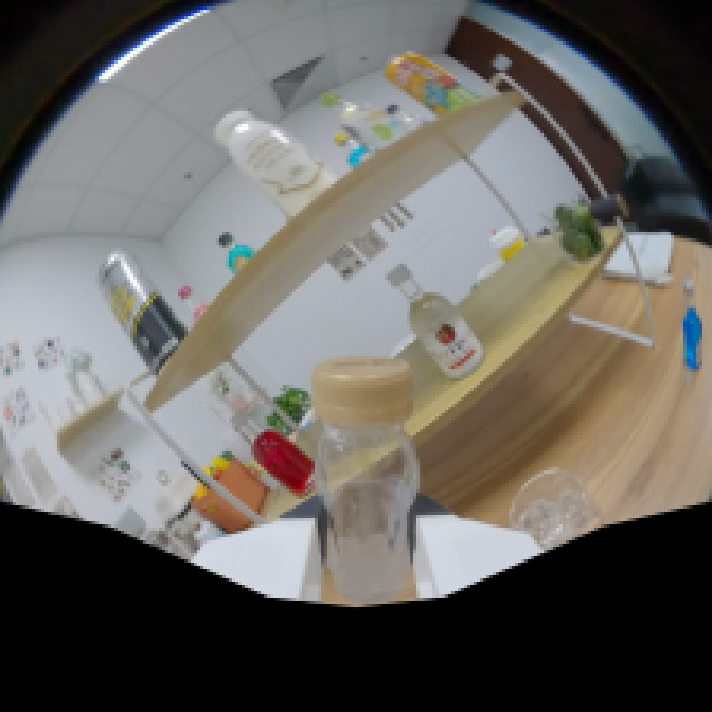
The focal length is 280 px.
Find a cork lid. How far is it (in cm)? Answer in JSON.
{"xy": [354, 392], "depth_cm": 8.1}
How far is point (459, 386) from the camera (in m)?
0.205
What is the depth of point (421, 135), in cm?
14.1
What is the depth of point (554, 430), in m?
0.259
